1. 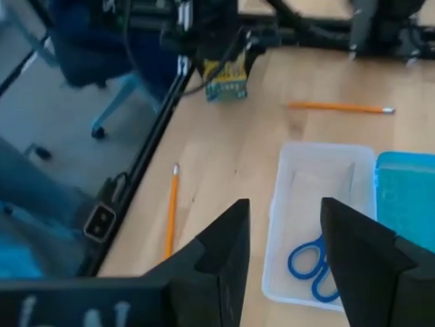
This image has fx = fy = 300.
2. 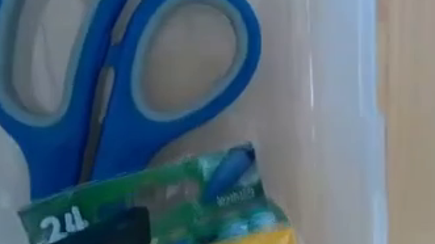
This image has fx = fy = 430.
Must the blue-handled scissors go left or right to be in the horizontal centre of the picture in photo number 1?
Left.

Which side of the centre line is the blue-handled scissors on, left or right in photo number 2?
Left.

